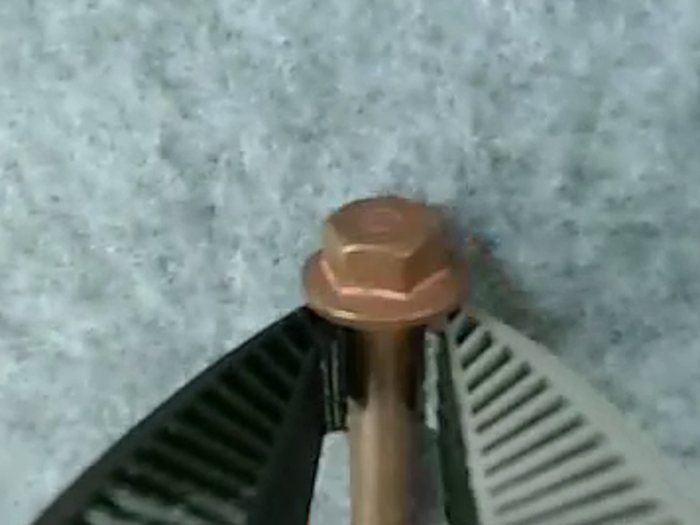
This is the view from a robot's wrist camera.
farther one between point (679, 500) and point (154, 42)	point (154, 42)
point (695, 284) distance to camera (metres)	0.11
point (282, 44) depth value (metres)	0.11
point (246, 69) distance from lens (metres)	0.11
